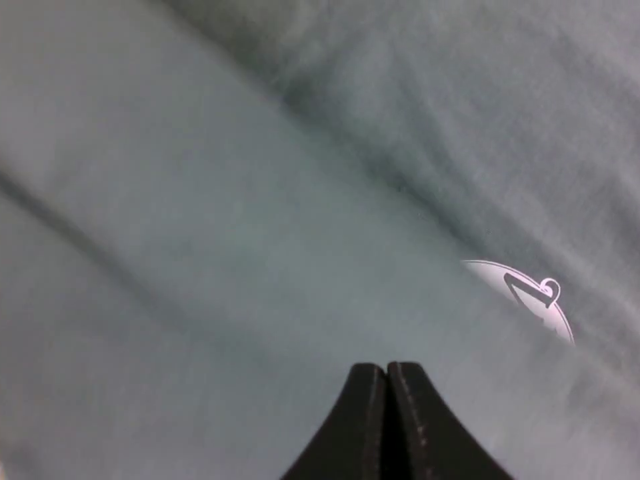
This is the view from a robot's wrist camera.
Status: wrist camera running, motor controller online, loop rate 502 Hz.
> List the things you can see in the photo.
Grey-green fabric, partly hidden white emblem, dark gripper fingers
> Please give distance of pixel (x=243, y=407) from the logo seen at (x=530, y=300).
5.0 inches
> distance from camera to pixel (x=312, y=455)?
3.2 inches
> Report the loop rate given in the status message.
The loop rate is 502 Hz.
> If I'm looking through this camera, how far away is the logo seen at (x=530, y=300)?
9.6 inches
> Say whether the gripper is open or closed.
The gripper looks closed or almost closed, with its two fingers side by side.
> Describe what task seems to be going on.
The gripper seems to be handling or approaching some cloth, though the exact task isn't clear.
